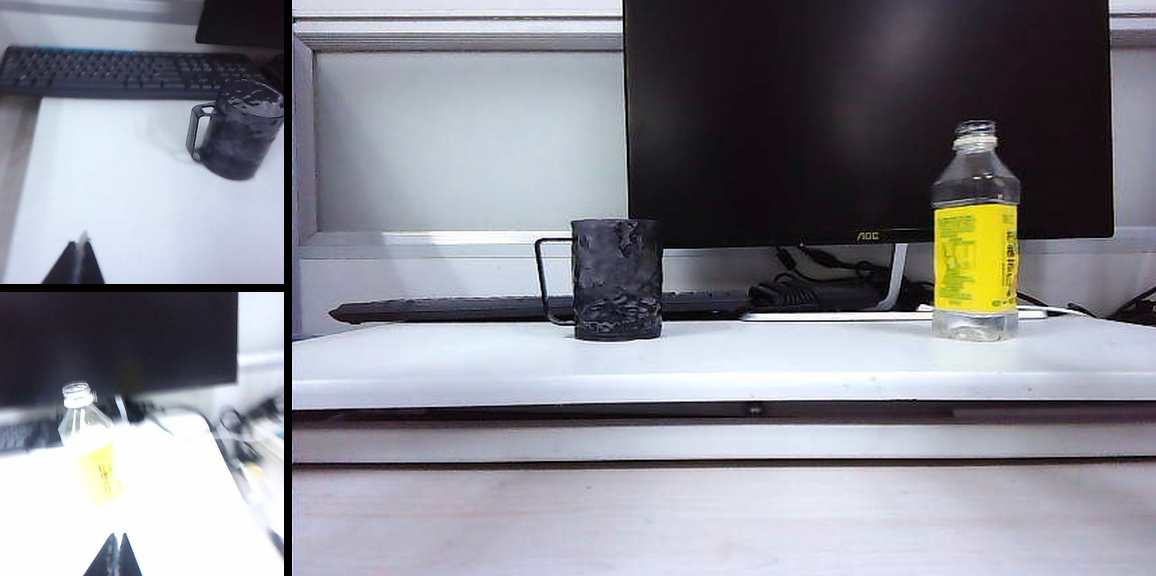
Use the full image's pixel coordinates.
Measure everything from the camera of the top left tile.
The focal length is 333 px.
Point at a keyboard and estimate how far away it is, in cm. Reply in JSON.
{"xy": [123, 73], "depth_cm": 53.7}
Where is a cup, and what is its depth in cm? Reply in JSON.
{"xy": [238, 131], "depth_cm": 37.6}
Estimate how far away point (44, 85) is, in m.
0.49
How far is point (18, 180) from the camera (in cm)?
43.4
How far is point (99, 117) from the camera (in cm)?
47.8
